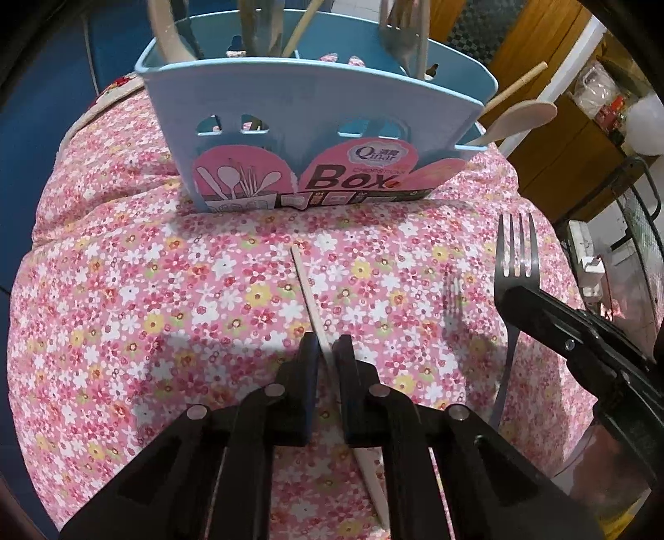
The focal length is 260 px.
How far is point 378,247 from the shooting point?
0.16 meters

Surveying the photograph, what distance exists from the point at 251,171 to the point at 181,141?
38mm

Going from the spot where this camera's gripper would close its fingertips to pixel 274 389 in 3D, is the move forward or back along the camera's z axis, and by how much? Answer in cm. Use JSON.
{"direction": "back", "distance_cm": 5.2}

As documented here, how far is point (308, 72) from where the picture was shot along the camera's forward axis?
62 millimetres

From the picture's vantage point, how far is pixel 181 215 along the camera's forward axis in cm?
14.1

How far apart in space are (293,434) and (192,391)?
0.215 feet

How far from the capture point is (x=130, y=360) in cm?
9.7

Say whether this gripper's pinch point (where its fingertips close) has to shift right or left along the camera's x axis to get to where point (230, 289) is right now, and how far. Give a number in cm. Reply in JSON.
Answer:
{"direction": "left", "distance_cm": 5.2}

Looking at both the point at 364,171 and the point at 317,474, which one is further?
the point at 364,171

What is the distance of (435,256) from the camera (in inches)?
6.44

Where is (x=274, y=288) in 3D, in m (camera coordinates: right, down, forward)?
(-0.029, 0.006, 0.132)

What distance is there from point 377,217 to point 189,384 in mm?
151

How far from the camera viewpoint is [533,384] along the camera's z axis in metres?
0.14

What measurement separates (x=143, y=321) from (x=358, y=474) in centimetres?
13.8

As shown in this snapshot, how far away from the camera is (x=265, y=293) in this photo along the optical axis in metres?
0.13

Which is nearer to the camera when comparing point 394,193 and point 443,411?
point 443,411

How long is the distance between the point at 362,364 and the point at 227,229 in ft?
0.34

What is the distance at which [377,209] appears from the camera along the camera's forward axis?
0.565 feet

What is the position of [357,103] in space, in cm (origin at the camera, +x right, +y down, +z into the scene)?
(1.0, -6.6, 8.1)

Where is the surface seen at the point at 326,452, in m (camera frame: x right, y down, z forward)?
(-0.002, 0.085, 0.103)

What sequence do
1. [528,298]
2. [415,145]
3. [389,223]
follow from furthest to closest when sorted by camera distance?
[389,223], [415,145], [528,298]

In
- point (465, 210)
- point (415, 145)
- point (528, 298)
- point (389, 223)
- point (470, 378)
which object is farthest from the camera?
point (465, 210)

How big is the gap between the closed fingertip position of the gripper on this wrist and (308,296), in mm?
28

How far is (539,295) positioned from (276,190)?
0.14 m

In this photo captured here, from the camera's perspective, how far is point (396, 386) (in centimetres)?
12.3

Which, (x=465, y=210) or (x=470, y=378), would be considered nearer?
(x=470, y=378)

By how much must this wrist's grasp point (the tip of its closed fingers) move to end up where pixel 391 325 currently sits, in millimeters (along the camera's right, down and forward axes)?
(34, -8, 7)
